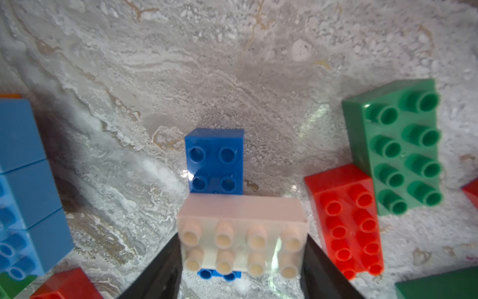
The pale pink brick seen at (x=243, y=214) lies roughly 0.023 m from the fingertips.
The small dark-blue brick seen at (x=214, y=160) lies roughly 0.046 m from the fingertips.
